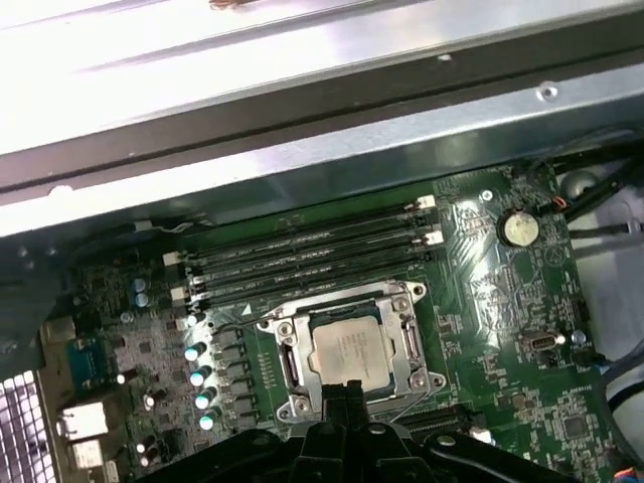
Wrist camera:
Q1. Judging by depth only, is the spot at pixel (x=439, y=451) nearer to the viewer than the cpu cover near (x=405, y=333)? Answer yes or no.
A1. Yes

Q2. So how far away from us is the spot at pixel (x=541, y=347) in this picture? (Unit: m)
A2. Looks like 0.224 m.

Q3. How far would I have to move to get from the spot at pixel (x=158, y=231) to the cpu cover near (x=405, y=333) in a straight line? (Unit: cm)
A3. Around 15.1 cm.

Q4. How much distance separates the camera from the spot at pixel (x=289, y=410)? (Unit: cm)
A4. The spot at pixel (x=289, y=410) sits about 23.7 cm away.

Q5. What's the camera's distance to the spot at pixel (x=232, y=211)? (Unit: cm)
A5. 23.3 cm, roughly.

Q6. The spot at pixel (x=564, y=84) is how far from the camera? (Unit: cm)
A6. Estimated at 8.9 cm.

